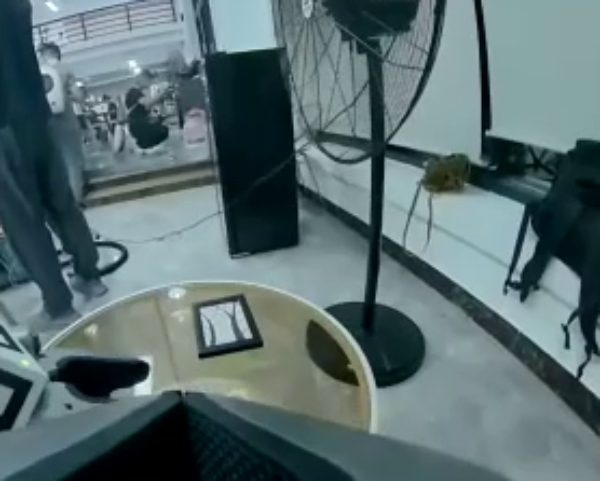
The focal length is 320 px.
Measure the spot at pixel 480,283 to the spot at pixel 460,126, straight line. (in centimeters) 72.2 centimeters
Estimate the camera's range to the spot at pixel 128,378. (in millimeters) 262 millimeters
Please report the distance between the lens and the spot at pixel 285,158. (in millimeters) 1752 millimeters
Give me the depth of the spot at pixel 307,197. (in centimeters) 278.7 centimeters
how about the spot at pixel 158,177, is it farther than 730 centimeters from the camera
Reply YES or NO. NO
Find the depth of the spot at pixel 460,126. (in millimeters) 1528 millimeters
